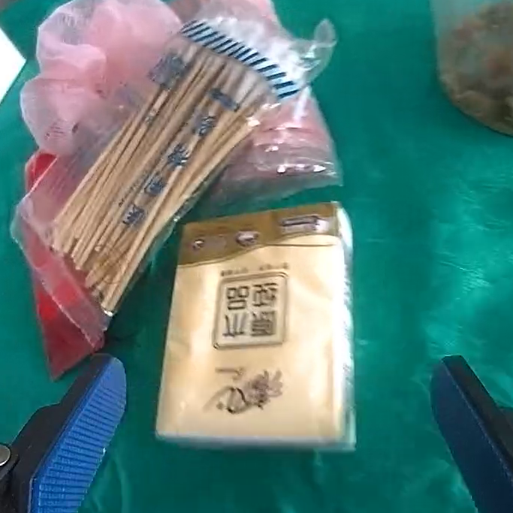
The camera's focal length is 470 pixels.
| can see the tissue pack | Yes. |
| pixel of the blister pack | Not in frame. |
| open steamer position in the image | No open steamer visible. |
